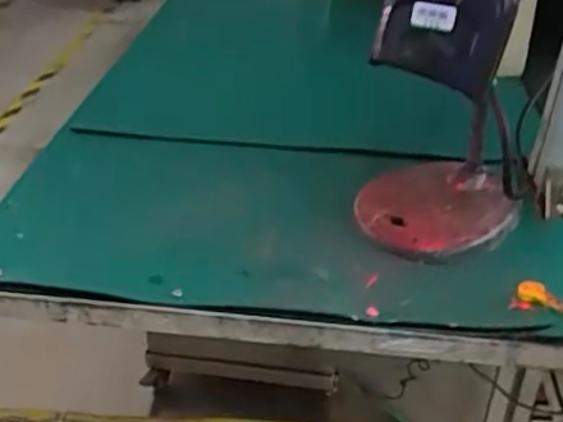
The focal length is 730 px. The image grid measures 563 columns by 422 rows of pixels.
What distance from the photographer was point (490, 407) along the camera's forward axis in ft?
2.249

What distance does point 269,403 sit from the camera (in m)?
1.390

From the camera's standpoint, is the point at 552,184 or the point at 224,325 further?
the point at 552,184

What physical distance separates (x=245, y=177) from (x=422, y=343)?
0.257 metres

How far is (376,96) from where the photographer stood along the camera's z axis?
0.717 metres

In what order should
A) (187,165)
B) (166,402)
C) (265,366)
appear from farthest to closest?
(166,402), (265,366), (187,165)

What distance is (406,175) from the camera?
0.585m

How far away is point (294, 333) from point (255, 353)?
870mm

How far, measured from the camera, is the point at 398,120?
0.747 meters

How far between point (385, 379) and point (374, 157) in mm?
208

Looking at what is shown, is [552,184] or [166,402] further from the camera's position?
[166,402]

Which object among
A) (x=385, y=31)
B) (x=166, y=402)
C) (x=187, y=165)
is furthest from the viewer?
(x=166, y=402)

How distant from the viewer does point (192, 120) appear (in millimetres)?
942

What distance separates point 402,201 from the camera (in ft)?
1.806

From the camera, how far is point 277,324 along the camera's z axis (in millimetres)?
463

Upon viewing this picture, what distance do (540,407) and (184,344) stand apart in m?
0.787

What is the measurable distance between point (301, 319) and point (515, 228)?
7.52 inches

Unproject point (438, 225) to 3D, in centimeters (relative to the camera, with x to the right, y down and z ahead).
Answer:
(11.4, 1.1, 52.8)

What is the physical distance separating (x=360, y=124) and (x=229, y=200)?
0.643 feet

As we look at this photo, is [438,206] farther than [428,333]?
Yes

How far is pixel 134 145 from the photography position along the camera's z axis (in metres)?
0.647

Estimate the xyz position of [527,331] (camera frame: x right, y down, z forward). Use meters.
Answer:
(0.153, 0.075, 0.452)

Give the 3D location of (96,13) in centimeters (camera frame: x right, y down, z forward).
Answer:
(-70.8, -75.7, 278.3)
